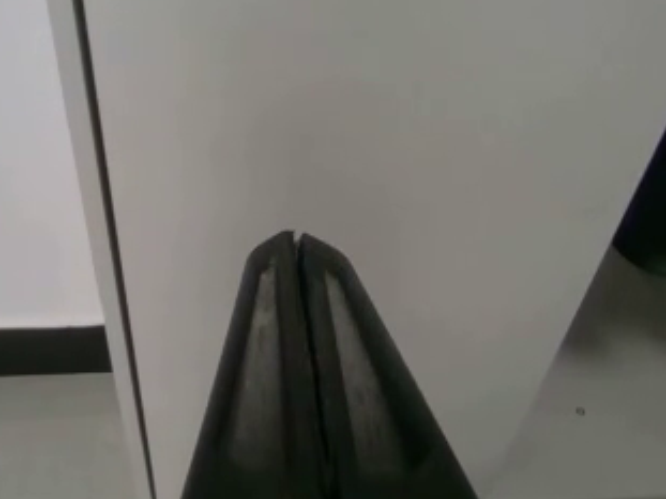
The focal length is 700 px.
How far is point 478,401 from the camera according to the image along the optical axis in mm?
502

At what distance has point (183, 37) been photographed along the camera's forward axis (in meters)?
0.29

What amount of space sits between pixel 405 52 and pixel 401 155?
5.3 cm

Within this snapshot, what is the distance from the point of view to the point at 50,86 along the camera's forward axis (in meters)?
0.61

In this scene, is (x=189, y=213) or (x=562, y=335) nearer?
(x=189, y=213)

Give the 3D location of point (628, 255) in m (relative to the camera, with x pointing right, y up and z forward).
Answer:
(0.195, -0.005, 0.502)

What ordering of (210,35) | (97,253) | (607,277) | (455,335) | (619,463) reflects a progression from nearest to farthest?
(210,35) < (97,253) < (455,335) < (619,463) < (607,277)

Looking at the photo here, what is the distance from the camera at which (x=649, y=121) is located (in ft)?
1.21

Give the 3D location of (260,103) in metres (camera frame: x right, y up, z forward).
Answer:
(-0.034, 0.065, 0.314)

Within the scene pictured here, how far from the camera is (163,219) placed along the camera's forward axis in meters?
0.34

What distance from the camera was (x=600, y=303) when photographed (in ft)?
2.63

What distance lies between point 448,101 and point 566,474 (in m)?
0.44

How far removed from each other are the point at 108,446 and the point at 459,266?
1.752 ft

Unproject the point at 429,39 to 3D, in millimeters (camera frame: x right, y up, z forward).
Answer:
(39, 90, 314)

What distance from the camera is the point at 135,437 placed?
44.9cm

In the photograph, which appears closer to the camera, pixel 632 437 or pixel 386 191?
pixel 386 191

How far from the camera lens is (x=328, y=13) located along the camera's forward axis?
0.30 metres

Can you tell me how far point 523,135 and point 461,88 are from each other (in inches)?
1.80

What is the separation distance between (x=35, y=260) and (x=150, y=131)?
489 millimetres

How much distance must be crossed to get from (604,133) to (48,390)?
693mm

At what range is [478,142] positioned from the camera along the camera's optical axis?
35.6 cm

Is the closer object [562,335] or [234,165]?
[234,165]

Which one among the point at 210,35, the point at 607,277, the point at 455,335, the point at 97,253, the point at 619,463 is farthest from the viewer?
the point at 607,277
